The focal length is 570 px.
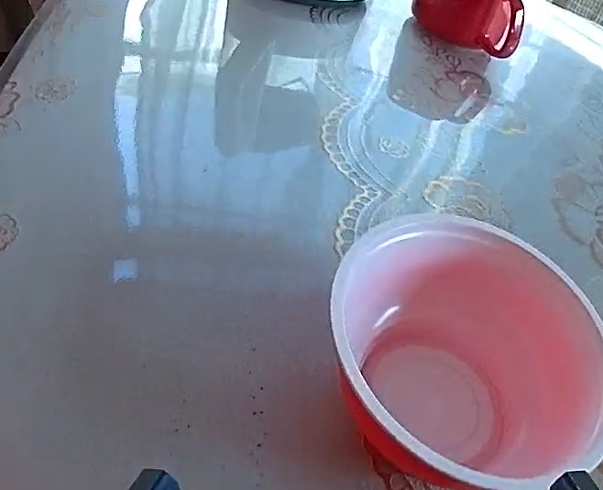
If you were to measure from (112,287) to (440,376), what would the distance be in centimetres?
14.3

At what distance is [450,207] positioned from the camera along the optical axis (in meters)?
0.312

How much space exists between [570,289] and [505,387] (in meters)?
0.051

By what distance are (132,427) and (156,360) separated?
29mm

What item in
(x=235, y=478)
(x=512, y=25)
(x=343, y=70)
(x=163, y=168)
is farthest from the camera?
(x=512, y=25)

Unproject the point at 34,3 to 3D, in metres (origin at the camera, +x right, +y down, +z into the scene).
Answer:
(-0.412, -0.379, 0.740)

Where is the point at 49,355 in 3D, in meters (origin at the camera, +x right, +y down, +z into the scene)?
(-0.097, 0.039, 0.199)

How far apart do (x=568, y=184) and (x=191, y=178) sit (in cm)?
25.6

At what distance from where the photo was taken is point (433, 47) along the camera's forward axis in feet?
1.512

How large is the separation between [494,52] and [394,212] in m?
0.246

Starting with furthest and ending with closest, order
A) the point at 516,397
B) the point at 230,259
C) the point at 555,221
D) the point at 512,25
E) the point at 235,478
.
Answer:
the point at 512,25 → the point at 555,221 → the point at 230,259 → the point at 516,397 → the point at 235,478

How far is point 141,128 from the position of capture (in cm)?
30.0

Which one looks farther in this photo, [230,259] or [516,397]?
[230,259]

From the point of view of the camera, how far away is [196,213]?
265 millimetres

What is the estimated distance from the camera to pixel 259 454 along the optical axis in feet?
0.626

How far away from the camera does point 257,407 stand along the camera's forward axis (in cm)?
20.4

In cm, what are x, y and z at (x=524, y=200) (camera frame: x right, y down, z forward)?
(13.9, -3.1, 33.6)

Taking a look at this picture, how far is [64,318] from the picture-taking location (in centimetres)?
21.1

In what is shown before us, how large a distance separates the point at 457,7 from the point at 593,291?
27.9 centimetres

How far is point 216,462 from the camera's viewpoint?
0.186 m

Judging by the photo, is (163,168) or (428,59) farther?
(428,59)

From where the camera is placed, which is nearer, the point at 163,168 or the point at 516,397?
the point at 516,397

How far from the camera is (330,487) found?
0.615 feet
